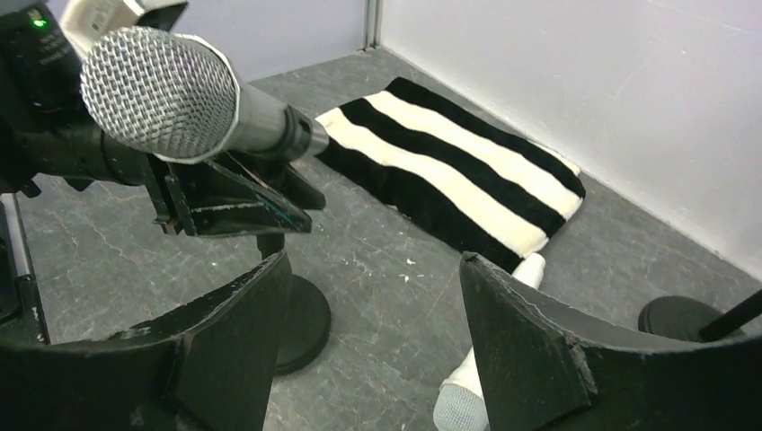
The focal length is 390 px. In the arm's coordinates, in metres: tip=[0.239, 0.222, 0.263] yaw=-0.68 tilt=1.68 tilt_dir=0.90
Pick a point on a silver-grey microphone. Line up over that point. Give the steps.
Silver-grey microphone: pixel (170, 101)
Spot straight below the gripper: below the image
Gap right in the image ~ -0.072 m
Gap up in the image ~ 0.022 m
Image right, in the arm's axes = (cos(yaw), sin(yaw)) = (cos(-0.68), sin(-0.68)) = (0.778, -0.629)
Image up, in the arm's axes = (-sin(yaw), cos(yaw)) = (0.629, 0.778)
Move = gap right * image right + gap up * image up = -0.072 * (0.778, -0.629) + 0.022 * (0.629, 0.778) = (-0.042, 0.062) m
New position = tip + move = (0.239, 0.222) + (-0.042, 0.062) = (0.197, 0.284) m
Length of the move = sqrt((-0.042)**2 + 0.062**2) = 0.075 m
Lined up before the move (within 0.02 m)? 0.075 >= 0.02, so no
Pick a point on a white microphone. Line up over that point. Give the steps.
White microphone: pixel (458, 409)
Spot straight below the gripper: below the image
Gap right in the image ~ 0.084 m
Gap up in the image ~ 0.018 m
Image right, in the arm's axes = (cos(yaw), sin(yaw)) = (cos(-0.68), sin(-0.68)) = (0.778, -0.629)
Image up, in the arm's axes = (-sin(yaw), cos(yaw)) = (0.629, 0.778)
Move = gap right * image right + gap up * image up = 0.084 * (0.778, -0.629) + 0.018 * (0.629, 0.778) = (0.077, -0.039) m
New position = tip + move = (0.239, 0.222) + (0.077, -0.039) = (0.316, 0.183) m
Length of the move = sqrt(0.077**2 + (-0.039)**2) = 0.086 m
Lined up before the move (within 0.02 m)? 0.086 >= 0.02, so no
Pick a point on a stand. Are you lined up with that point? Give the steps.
Stand: pixel (305, 329)
Spot straight below the gripper: below the image
Gap right in the image ~ -0.050 m
Gap up in the image ~ 0.096 m
Image right, in the arm's axes = (cos(yaw), sin(yaw)) = (cos(-0.68), sin(-0.68)) = (0.778, -0.629)
Image up, in the arm's axes = (-sin(yaw), cos(yaw)) = (0.629, 0.778)
Move = gap right * image right + gap up * image up = -0.050 * (0.778, -0.629) + 0.096 * (0.629, 0.778) = (0.021, 0.106) m
New position = tip + move = (0.239, 0.222) + (0.021, 0.106) = (0.260, 0.328) m
Length of the move = sqrt(0.021**2 + 0.106**2) = 0.108 m
Lined up (within 0.02 m)? 0.108 >= 0.02, so no
